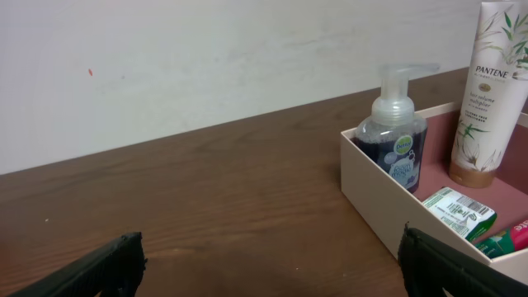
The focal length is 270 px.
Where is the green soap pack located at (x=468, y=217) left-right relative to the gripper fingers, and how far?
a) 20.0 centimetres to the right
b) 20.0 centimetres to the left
a
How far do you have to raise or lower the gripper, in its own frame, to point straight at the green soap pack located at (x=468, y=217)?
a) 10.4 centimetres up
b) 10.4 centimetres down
b
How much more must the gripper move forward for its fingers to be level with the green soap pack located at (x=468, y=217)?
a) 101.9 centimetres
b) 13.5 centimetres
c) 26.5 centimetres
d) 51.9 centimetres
b
